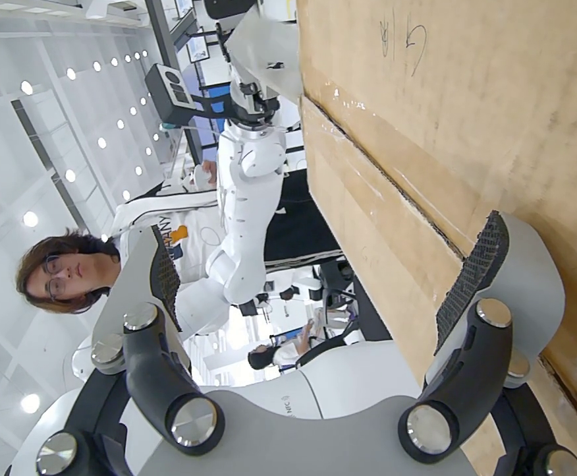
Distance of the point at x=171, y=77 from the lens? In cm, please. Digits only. 35.8
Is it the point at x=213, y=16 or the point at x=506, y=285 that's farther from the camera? point at x=213, y=16
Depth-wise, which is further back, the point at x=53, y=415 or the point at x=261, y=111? point at x=53, y=415
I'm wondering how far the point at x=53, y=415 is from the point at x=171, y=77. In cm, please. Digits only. 48.6
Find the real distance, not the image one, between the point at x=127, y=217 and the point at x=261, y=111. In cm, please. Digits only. 67.8
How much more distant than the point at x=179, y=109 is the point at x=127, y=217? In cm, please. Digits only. 57.7
